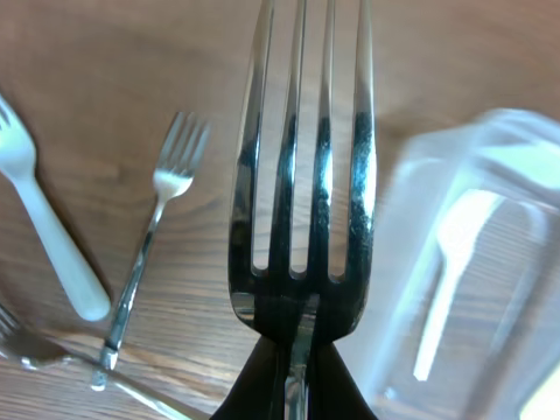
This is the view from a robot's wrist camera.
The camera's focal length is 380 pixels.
Operator: From where this photo was taken, how far away is the spot at pixel (169,403)?
Robot: 0.289 meters
Operator: I want to know how far the spot at pixel (554,210) is from the camera.
Robot: 0.318 meters
Operator: Looking at this photo, what's the depth of the spot at pixel (401,182)?
Robot: 0.291 meters
